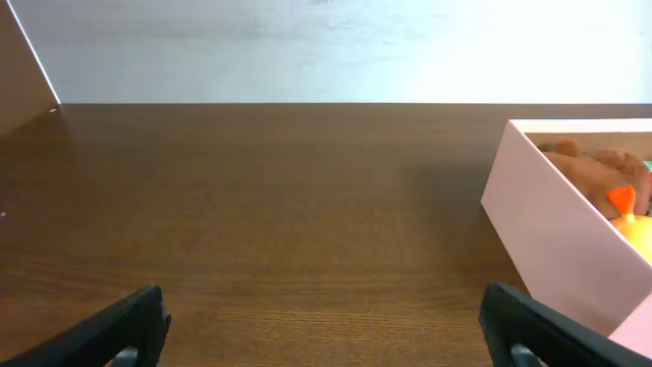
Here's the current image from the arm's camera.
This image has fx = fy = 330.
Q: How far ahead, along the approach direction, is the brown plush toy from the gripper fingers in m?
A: Something like 0.185 m.
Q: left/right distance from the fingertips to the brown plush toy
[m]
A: About 0.234 m to the right, I think.
